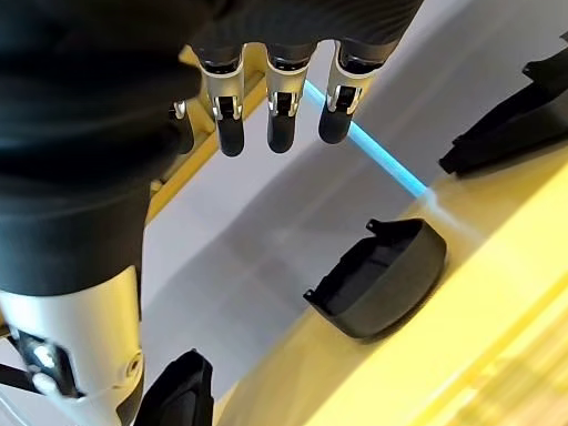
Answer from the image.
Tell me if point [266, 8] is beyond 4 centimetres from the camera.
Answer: Yep
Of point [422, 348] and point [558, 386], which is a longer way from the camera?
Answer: point [422, 348]
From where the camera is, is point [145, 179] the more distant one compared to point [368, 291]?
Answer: Nope
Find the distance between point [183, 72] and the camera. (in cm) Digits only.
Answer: 6.0
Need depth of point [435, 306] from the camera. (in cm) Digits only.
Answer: 28.3
